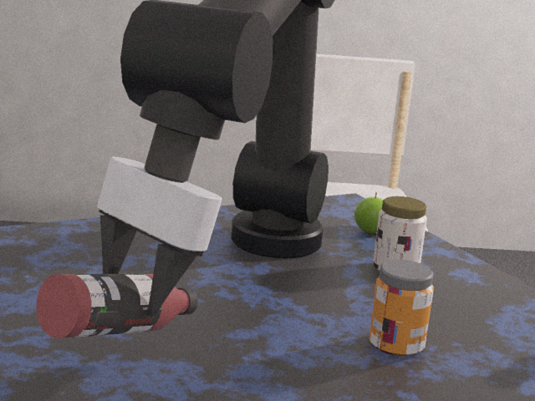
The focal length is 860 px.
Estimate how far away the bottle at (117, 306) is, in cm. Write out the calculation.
Actual size ≈ 5.9 cm
Endpoints: (117, 274), (117, 333)
Apparent size = 333 - 274 = 59 px
Depth = focal length × actual size / apparent size = 860 × 5.9 / 59 = 86.0 cm
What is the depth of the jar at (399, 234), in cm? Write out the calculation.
Actual size ≈ 6.5 cm
Endpoints: (377, 232), (423, 237)
Apparent size = √((423 - 377)² + (237 - 232)²) = 46 px
Depth = focal length × actual size / apparent size = 860 × 6.5 / 46 = 121.5 cm
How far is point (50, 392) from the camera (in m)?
0.882
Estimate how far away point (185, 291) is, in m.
0.955
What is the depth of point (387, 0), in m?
3.220
